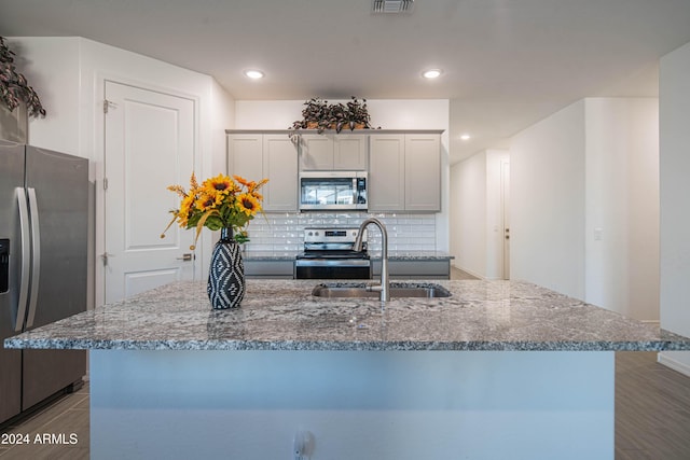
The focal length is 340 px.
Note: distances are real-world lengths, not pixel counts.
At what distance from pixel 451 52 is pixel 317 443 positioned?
9.53 ft

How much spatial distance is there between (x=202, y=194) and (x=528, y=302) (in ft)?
4.48

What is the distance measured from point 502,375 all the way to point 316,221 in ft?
9.46

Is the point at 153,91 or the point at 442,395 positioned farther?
the point at 153,91

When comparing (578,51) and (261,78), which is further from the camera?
(261,78)

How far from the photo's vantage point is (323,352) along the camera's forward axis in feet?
3.79

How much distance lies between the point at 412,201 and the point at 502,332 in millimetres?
2630

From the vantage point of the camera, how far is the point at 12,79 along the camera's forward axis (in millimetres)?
2385

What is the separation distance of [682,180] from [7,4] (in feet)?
16.8

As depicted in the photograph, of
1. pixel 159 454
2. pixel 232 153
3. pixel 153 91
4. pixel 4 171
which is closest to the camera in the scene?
pixel 159 454

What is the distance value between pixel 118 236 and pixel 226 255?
2050mm

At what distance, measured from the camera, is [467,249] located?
7.65 metres

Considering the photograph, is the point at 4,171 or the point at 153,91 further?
the point at 153,91

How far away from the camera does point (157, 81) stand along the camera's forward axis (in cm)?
297

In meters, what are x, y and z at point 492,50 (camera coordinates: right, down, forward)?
(1.20, -1.47, 2.74)

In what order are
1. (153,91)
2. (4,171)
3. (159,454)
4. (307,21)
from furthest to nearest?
(153,91) → (307,21) → (4,171) → (159,454)

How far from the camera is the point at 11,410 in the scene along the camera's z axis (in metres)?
2.01

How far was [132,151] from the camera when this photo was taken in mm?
2840

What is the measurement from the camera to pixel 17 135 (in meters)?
2.54

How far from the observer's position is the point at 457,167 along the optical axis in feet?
27.0

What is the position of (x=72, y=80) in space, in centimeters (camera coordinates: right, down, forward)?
(-212, -117, 262)

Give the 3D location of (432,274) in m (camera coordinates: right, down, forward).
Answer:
(0.86, 0.43, 3.28)

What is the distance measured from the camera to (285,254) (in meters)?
3.60
